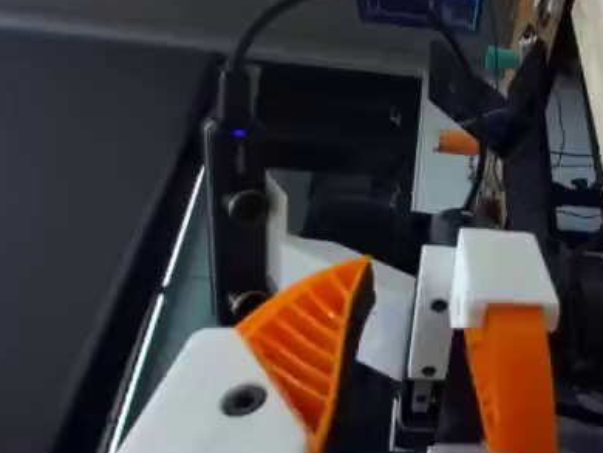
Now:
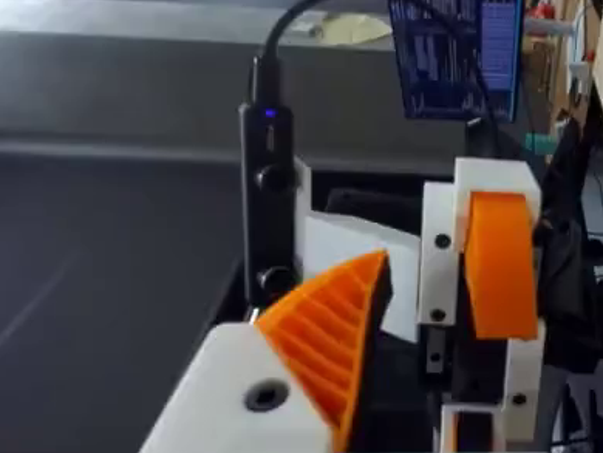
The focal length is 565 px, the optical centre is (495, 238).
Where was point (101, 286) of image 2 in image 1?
[16, 180]
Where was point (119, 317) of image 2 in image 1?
[41, 215]
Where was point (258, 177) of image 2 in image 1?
[228, 203]
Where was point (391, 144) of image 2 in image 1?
[339, 40]
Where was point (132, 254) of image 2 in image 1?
[49, 145]
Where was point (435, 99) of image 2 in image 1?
[392, 7]
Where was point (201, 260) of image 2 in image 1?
[130, 156]
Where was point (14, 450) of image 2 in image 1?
out of view
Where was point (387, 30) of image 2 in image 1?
out of view
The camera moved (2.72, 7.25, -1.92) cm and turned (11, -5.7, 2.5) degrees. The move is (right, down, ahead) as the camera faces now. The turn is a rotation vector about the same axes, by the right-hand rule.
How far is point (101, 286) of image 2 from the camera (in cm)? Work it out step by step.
In image 1: (16, 180)
Lens distortion: small
Corrected for the turn = (16, 180) rotated by (-11, 5.7, -2.5) degrees = (105, 307)
Shift in y = 307 - 286 = 21 px
Pixels from centre = 307 - 238 = 69 px
Depth = (focal length · move down - pixels from centre · move ahead) / shift = (565 · 7.25 - 69 · (-1.92)) / 21 = (4096.25 - (-132.48)) / 21 = 4228.73 / 21 = 201.4 cm
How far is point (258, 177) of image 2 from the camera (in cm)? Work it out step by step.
In image 1: (228, 203)
Lens distortion: small
Corrected for the turn = (228, 203) rotated by (-11, 5.7, -2.5) degrees = (293, 321)
Shift in y = 321 - 177 = 144 px
Pixels from centre = 321 - 238 = 83 px
Depth = (focal length · move down - pixels from centre · move ahead) / shift = (565 · 7.25 - 83 · (-1.92)) / 144 = (4096.25 - (-159.36)) / 144 = 4255.61 / 144 = 29.6 cm
